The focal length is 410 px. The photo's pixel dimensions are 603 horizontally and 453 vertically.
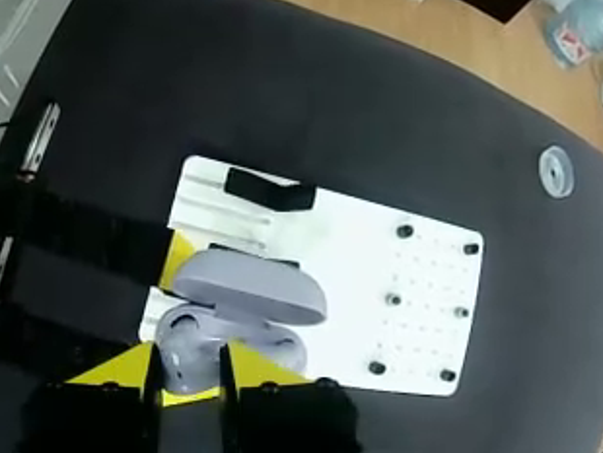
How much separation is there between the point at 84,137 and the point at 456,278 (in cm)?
36.4

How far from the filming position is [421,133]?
1.306 ft

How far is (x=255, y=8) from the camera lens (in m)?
0.37

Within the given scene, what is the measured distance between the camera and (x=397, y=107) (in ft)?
1.30

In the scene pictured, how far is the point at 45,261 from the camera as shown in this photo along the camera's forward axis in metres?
0.28

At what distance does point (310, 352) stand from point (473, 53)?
1.49 meters

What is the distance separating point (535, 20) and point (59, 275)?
7.074ft

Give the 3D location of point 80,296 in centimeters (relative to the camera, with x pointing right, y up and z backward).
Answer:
(-17.1, -5.9, -28.9)

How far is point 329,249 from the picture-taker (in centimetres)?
34.7

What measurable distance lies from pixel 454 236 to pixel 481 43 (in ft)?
4.64

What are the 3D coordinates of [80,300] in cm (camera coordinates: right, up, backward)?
(-17.1, -6.2, -28.9)

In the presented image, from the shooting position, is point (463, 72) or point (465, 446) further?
point (463, 72)

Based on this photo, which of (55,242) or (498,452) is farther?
(498,452)

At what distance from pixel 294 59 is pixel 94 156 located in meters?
0.21

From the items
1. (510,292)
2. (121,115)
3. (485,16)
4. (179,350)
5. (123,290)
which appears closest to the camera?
(179,350)

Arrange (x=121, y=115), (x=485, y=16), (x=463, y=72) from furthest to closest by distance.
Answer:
(x=485, y=16) → (x=463, y=72) → (x=121, y=115)

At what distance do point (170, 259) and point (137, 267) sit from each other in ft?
0.04

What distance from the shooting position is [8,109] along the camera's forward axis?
0.28m

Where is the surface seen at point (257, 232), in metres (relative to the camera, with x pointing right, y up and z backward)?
(-0.035, -0.005, -0.332)

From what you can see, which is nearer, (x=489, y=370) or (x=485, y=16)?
(x=489, y=370)

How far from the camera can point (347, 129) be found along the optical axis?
37.5cm

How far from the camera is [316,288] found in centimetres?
12.8

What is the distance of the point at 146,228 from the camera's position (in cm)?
13.1
